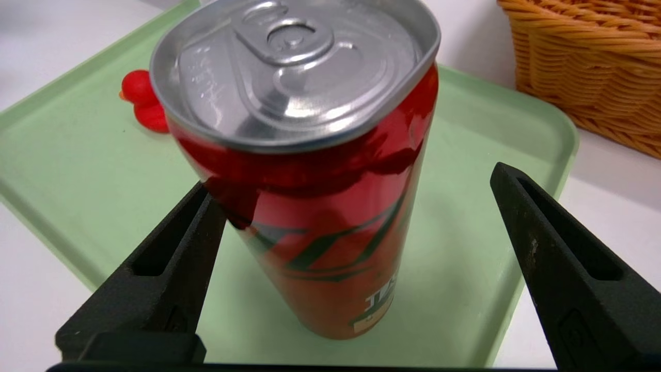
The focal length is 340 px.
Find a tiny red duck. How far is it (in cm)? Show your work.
Pixel: (136, 93)
Edge pixels: (129, 73), (152, 130)
Span in pixels = √((152 − 129)² + (130 − 73)²) = 61 px
Actual span ≈ 4.1 cm
Depth = focal length × actual span / span in pixels = 340 × 4.1 / 61 = 22.9 cm
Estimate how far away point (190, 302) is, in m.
0.08
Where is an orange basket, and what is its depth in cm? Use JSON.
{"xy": [586, 40], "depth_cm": 16.8}
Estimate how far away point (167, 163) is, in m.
0.24
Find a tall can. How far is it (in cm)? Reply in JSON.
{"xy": [303, 169], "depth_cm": 6.5}
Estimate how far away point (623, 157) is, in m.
0.22
